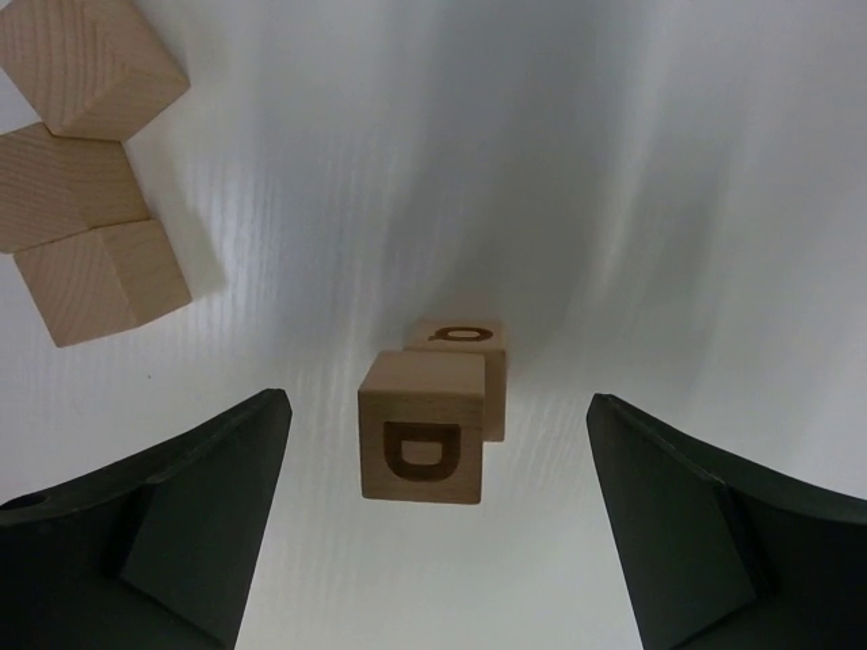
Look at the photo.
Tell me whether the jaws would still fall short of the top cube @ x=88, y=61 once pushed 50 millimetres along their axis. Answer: yes
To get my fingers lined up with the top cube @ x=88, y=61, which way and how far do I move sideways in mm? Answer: 88 millimetres to the left
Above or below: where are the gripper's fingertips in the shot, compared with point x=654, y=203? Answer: below
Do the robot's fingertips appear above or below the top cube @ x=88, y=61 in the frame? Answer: below
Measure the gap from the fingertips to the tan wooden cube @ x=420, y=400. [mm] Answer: around 28 millimetres
